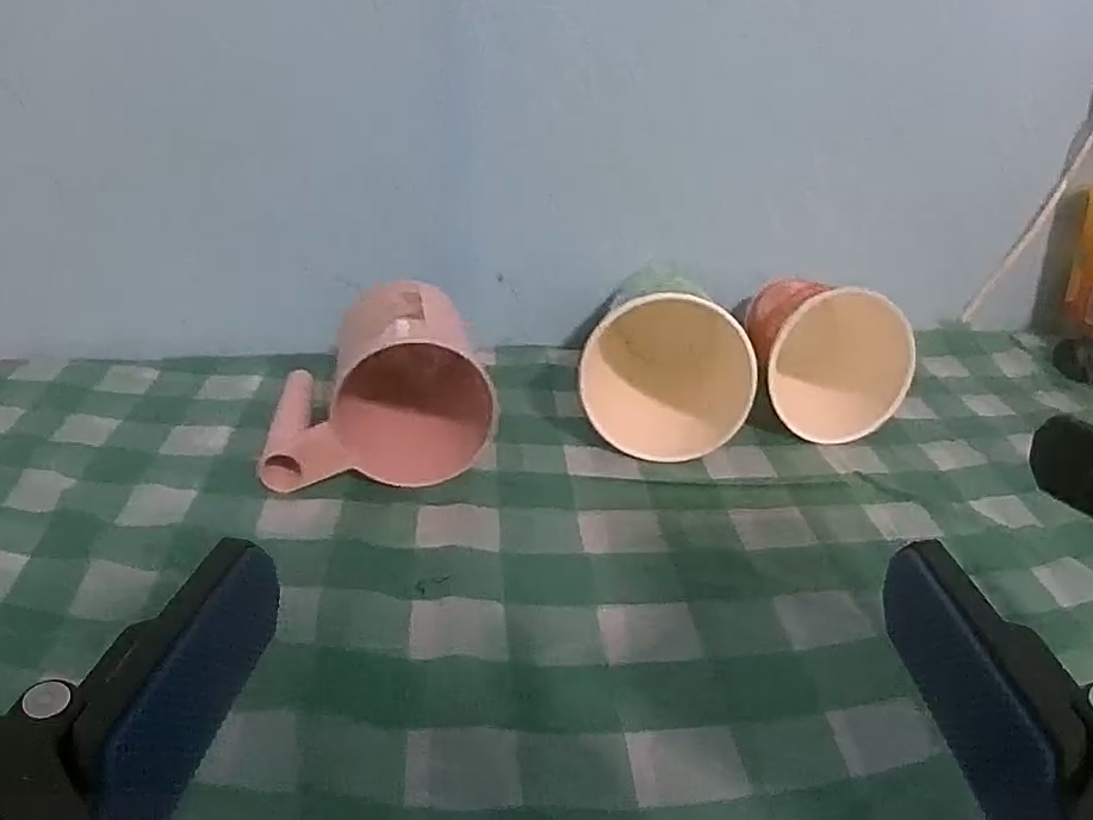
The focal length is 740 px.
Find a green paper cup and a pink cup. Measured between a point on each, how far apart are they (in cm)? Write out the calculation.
Green paper cup: at (671, 372), depth ≈ 39.2 cm
Pink cup: at (413, 399), depth ≈ 39.1 cm
Difference across the image ≈ 14.1 cm
Depth difference = 39.2 - 39.1 = 0.1 cm
Straight-line distance = sqrt(difference across the image^2 + depth difference^2) = sqrt(14.1^2 + 0.1^2) = 14.1 cm
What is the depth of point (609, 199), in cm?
45.7
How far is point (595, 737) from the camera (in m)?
0.211
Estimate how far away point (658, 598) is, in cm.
27.6
